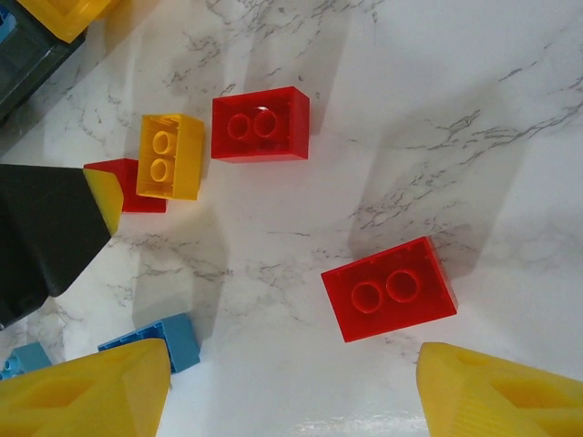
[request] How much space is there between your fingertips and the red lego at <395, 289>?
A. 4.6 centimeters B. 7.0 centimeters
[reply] B. 7.0 centimeters
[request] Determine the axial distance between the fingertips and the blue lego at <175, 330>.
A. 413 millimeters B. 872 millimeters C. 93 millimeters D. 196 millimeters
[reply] C. 93 millimeters
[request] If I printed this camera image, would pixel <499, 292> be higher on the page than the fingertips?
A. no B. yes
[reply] B. yes
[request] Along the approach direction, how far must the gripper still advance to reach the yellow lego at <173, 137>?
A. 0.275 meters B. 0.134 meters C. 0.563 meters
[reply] B. 0.134 meters
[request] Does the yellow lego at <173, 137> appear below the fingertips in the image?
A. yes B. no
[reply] B. no
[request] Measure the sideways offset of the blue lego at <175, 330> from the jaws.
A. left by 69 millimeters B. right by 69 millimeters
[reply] A. left by 69 millimeters
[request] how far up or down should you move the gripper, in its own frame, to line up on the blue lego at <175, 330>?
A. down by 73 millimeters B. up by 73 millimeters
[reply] A. down by 73 millimeters
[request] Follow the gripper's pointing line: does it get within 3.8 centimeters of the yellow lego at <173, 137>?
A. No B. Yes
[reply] A. No
